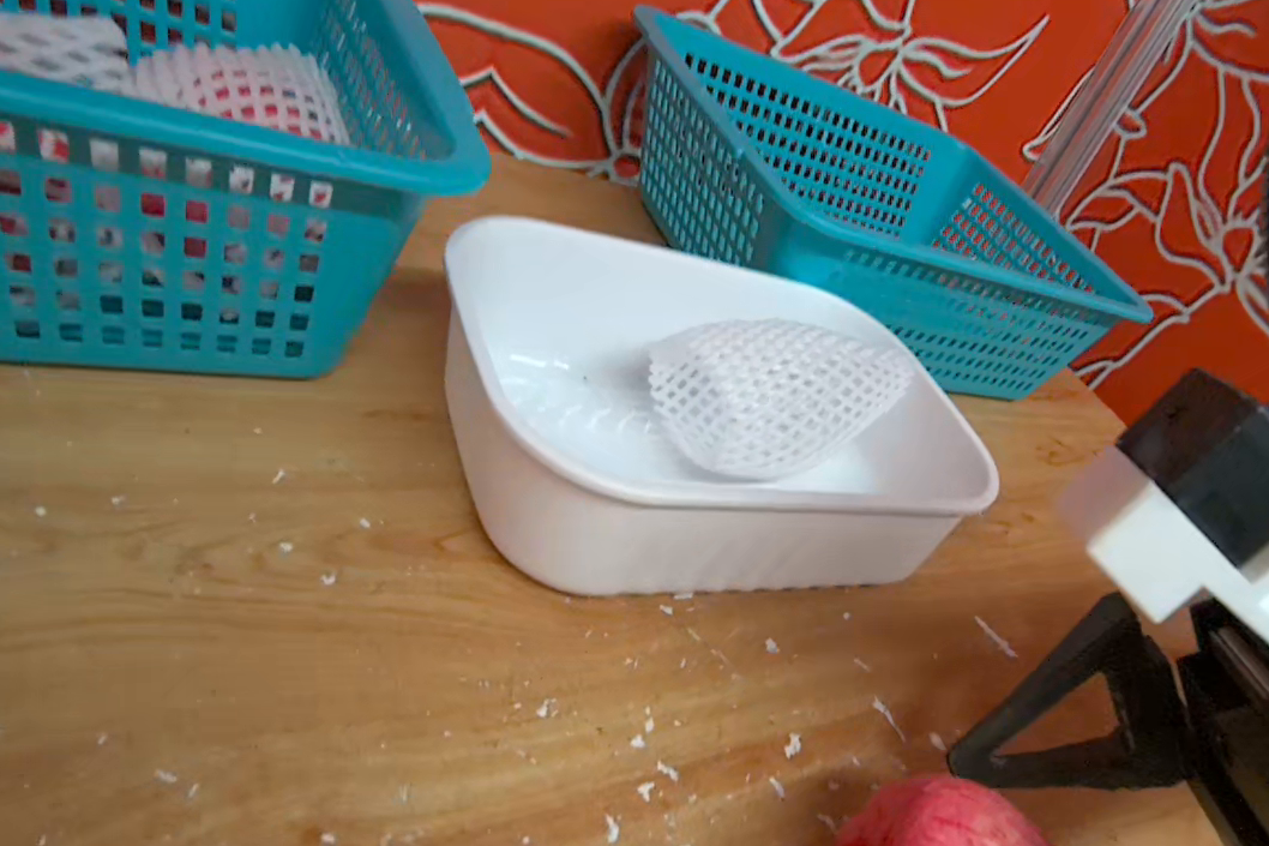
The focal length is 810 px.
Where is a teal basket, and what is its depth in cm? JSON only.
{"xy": [998, 310], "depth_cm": 51.6}
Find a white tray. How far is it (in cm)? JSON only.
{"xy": [599, 510], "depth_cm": 26.8}
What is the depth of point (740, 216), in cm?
44.3
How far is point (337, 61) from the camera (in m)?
0.36
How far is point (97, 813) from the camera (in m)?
0.19
